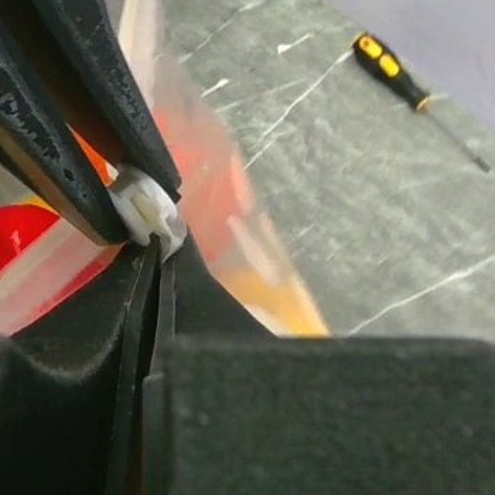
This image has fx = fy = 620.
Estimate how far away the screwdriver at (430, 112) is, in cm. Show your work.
Real size ≈ 15.7 cm
Edges: (356, 38), (488, 170)
Size in pixels = √((488 - 356)² + (170 - 38)²) = 187 px
Depth = focal length · real size / size in pixels = 620 · 15.7 / 187 = 52.1 cm
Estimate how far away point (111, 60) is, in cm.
10.0
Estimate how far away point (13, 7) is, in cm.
9.1
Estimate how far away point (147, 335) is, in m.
0.086
